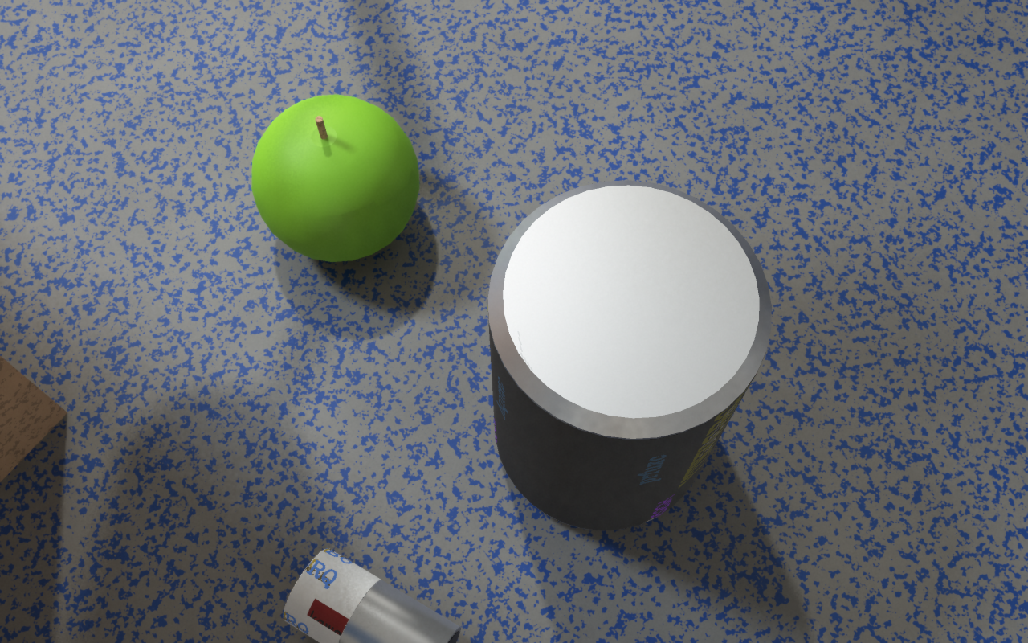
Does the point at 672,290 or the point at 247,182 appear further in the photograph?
the point at 247,182

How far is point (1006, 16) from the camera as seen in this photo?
17.68 inches

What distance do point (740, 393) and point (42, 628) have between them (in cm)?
24.0

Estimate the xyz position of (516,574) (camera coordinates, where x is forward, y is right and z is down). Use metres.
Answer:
(0.356, 0.001, 0.084)

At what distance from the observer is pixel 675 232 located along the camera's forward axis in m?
0.283

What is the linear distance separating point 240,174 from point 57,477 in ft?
0.431

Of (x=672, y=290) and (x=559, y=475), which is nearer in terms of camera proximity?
(x=672, y=290)

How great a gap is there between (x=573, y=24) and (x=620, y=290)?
0.678 feet

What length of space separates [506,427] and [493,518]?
5.8cm

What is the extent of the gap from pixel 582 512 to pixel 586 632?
0.042 meters

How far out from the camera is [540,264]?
280 mm

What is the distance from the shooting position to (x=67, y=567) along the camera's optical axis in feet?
1.173

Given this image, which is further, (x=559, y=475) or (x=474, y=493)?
(x=474, y=493)

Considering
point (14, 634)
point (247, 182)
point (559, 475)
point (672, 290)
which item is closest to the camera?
point (672, 290)

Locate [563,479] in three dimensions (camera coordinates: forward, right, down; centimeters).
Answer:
(31.2, 1.4, 4.6)

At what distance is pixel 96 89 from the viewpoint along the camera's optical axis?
435 mm

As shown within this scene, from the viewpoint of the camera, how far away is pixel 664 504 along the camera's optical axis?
344mm

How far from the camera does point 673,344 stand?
27.0 cm

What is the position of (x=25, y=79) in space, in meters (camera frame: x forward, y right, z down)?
(0.437, -0.199, -0.098)

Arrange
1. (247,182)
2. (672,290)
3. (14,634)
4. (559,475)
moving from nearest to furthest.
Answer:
1. (672,290)
2. (559,475)
3. (14,634)
4. (247,182)

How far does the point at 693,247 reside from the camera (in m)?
0.282

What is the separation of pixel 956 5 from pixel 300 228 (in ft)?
0.956

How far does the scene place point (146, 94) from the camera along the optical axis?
434mm
